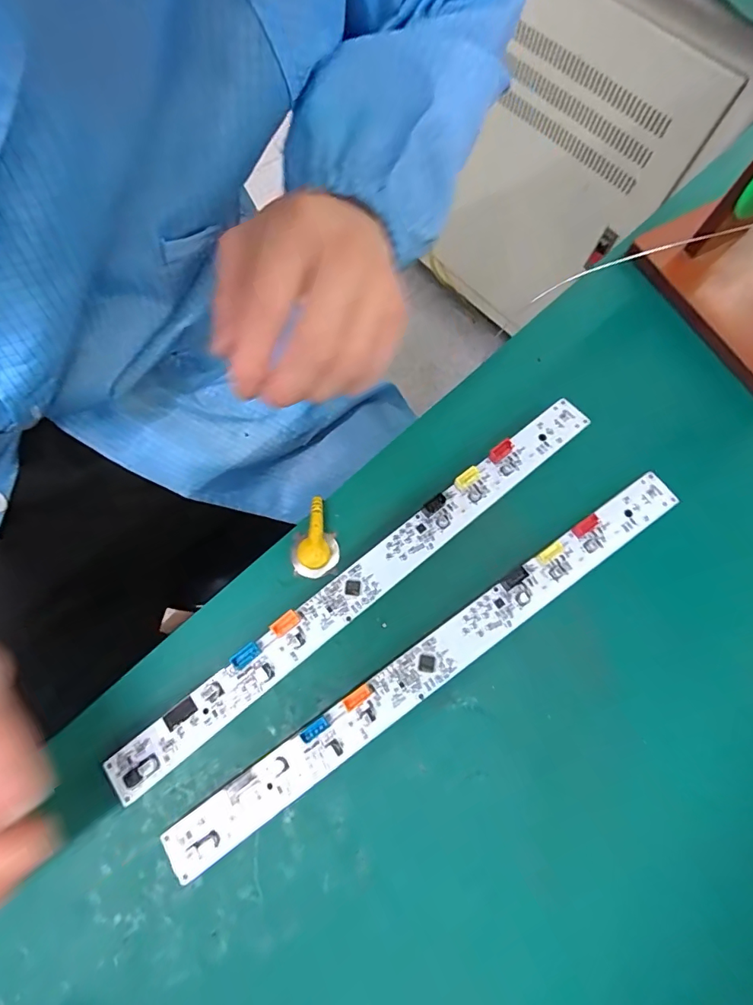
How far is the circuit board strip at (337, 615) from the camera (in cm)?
23.1
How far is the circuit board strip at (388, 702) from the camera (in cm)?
22.5
